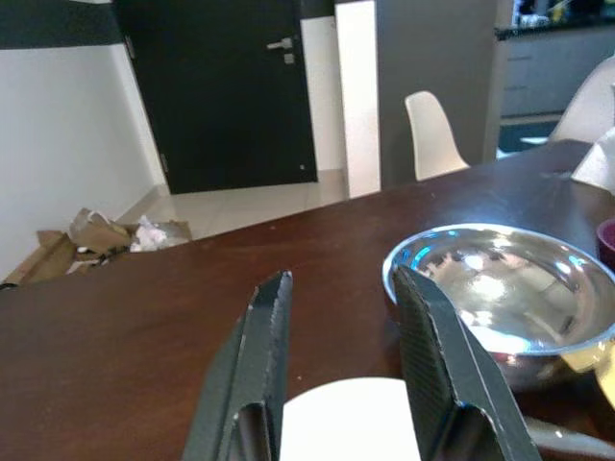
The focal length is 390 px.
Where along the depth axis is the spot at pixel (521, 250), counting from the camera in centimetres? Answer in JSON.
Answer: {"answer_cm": 35.2}
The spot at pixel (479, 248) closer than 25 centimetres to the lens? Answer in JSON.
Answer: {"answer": false}
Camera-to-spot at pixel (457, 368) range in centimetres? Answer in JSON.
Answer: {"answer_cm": 7.1}
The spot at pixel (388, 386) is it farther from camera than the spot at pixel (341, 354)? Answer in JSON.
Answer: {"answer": false}
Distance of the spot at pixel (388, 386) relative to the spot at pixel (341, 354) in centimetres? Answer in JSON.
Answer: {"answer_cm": 8.9}
